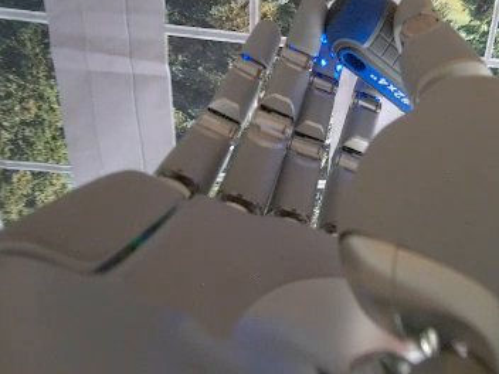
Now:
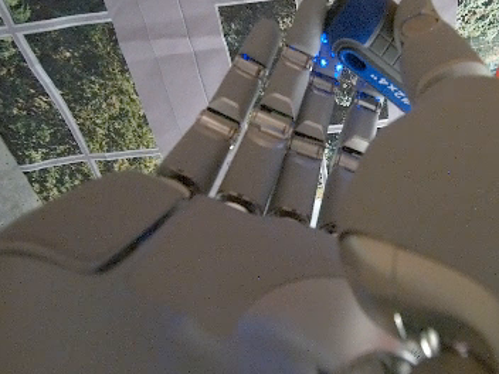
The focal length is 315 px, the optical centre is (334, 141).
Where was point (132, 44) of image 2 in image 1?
[65, 52]
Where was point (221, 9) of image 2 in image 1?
[171, 38]
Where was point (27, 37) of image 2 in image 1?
out of view
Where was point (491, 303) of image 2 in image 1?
on the gripper
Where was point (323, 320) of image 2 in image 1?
moved
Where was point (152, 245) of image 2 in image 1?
on the gripper
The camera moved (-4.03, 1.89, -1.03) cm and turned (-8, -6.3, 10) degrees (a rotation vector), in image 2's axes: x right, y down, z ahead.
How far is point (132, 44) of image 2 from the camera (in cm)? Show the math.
Same point in image 1: (65, 52)
Lens distortion: small, but non-square pixels can throw off triangulation
Depth by eye ~ 45.9 cm
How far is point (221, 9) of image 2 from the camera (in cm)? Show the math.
Same point in image 1: (171, 38)
Lens distortion: small, but non-square pixels can throw off triangulation
Depth by eye ~ 43.8 cm
